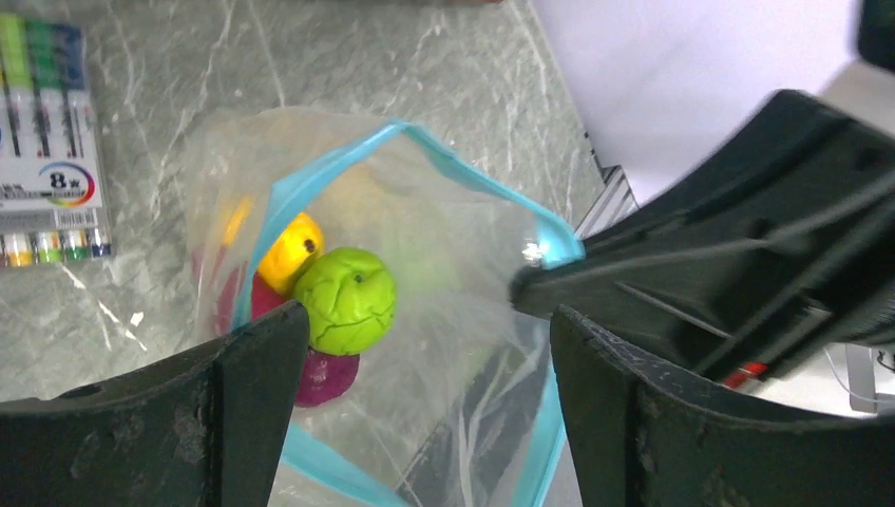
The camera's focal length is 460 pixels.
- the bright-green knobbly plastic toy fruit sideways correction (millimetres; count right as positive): -55
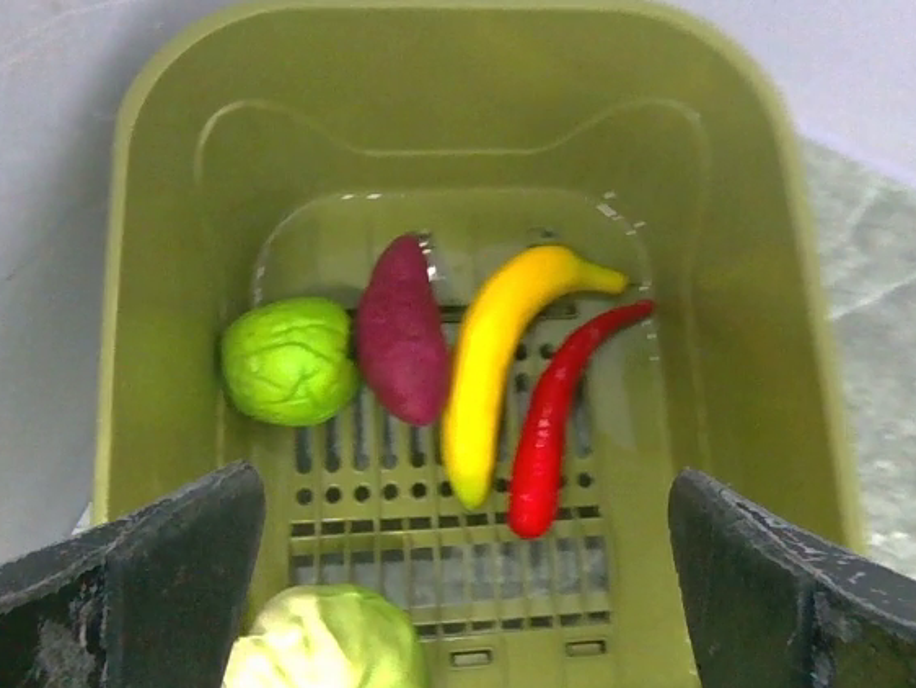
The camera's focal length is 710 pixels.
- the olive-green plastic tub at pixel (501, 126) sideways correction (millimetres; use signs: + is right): 8
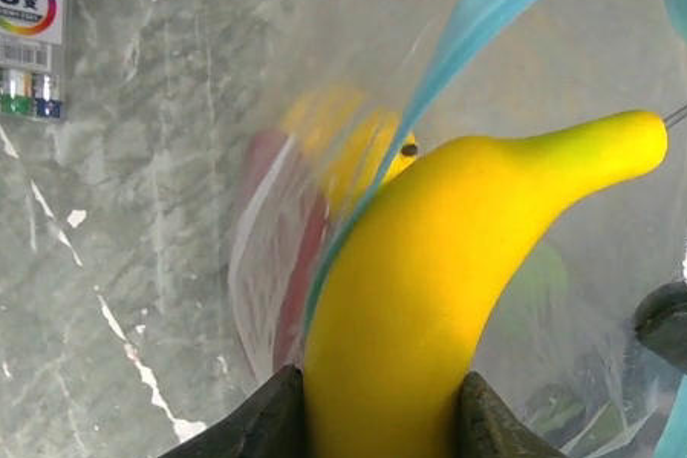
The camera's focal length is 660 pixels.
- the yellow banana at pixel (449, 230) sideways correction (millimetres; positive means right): 13
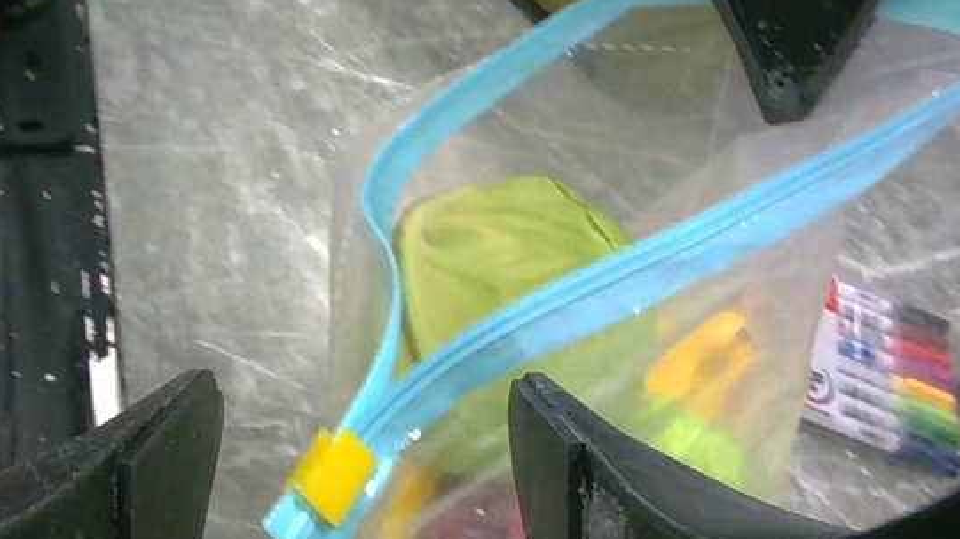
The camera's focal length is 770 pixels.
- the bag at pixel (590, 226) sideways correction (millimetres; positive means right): 66
